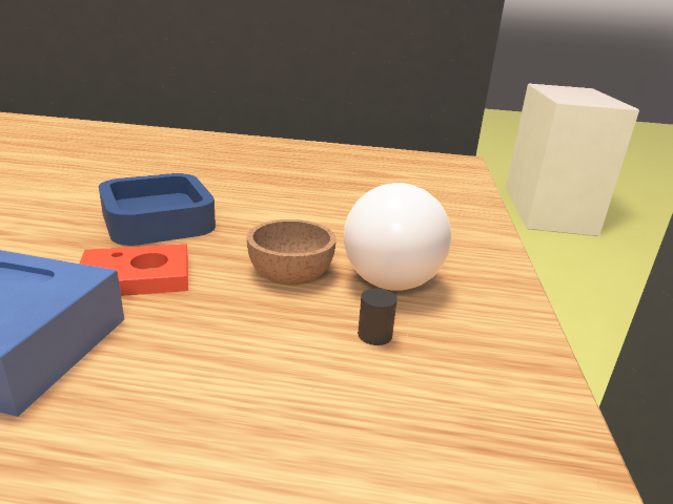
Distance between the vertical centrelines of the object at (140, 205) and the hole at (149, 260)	9 cm
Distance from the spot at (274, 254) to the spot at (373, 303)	7 cm
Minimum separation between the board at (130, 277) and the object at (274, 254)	4 cm
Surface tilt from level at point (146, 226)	90 deg
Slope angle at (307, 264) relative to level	85 deg
